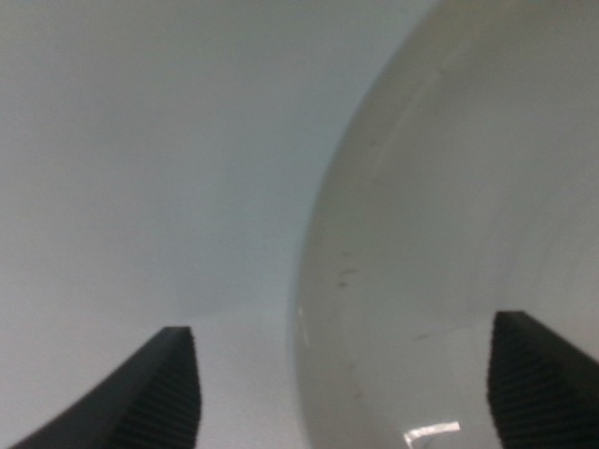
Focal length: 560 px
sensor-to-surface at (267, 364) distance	13.7 centimetres
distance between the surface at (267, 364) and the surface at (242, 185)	4.5 centimetres
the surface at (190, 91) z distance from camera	11.7 centimetres
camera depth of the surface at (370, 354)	13.5 centimetres
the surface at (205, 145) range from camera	12.1 centimetres
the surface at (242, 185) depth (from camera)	12.3 centimetres
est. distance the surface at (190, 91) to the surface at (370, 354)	7.3 centimetres
